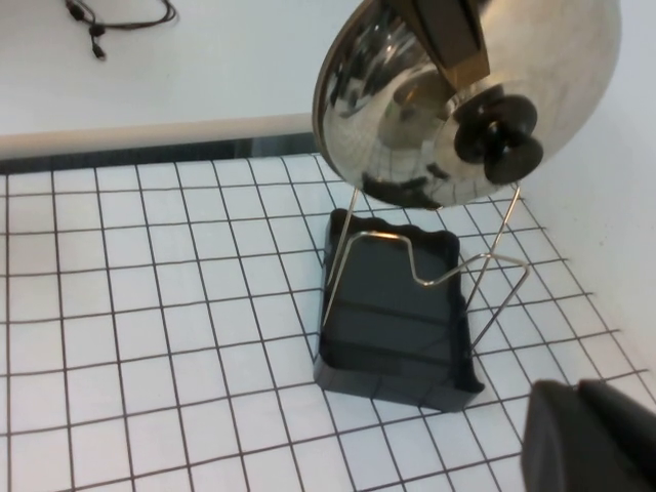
<question>Depth ordering question: the lid at (410, 114) in front of the rack at (390, 319) relative to the camera? Yes or no?</question>
<answer>Yes.</answer>
<question>Can you tell how far point (206, 320) is from the camera? [cm] Digits only.</question>
<answer>55.8</answer>
<question>distance the lid at (410, 114) and point (309, 352)
[cm] Digits only.</question>
<answer>25.6</answer>
<question>Which is nearest the camera out of point (400, 116) and point (203, 212)?</question>
<answer>point (400, 116)</answer>
<question>Please report the distance between the lens and point (301, 282). [cm] Digits only.</question>
<answer>61.2</answer>
